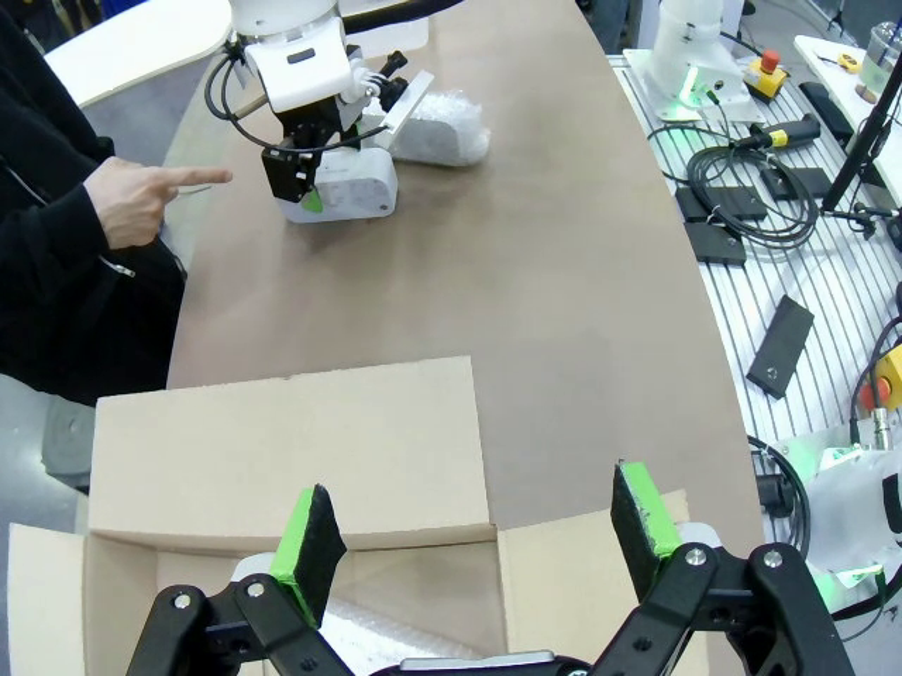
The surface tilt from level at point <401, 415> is 1°.
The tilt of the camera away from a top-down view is 27°.
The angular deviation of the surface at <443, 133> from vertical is 4°.
